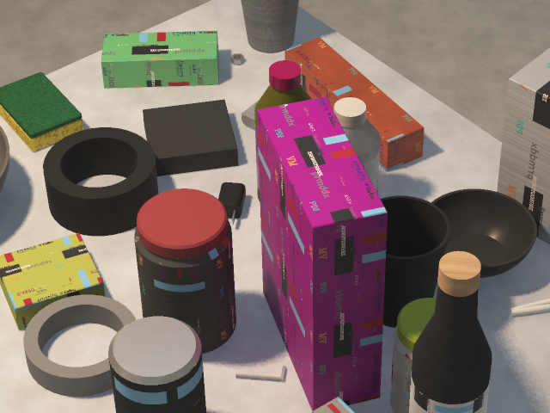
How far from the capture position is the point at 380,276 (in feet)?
3.891

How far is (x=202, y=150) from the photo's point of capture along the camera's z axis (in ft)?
4.934

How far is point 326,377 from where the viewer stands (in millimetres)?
1245

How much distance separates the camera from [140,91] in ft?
5.313

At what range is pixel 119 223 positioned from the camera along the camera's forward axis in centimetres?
144.0

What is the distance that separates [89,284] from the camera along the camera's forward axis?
135.5cm

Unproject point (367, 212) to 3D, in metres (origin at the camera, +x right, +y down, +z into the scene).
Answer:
(0.071, 0.004, 1.142)

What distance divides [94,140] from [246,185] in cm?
15.8

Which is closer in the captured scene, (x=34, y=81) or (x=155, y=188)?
(x=155, y=188)

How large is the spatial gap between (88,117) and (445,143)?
378mm

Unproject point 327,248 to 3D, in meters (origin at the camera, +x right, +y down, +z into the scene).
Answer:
(0.041, 0.032, 1.149)

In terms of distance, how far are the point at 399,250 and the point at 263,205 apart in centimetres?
14.6

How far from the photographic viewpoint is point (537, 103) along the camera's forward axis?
1.340m

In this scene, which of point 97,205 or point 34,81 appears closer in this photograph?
point 97,205

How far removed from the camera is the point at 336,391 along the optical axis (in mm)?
1261

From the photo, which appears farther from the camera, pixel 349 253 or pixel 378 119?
pixel 378 119

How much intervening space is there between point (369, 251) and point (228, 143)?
0.381m
